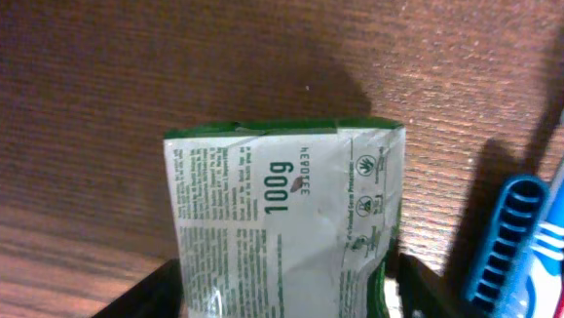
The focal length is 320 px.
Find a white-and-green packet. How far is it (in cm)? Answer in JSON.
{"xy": [282, 211], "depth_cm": 6.6}
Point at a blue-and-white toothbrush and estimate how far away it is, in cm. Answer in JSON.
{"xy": [559, 220], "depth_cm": 8.5}
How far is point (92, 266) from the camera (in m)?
0.106
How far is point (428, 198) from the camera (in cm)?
9.7
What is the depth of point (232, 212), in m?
0.068
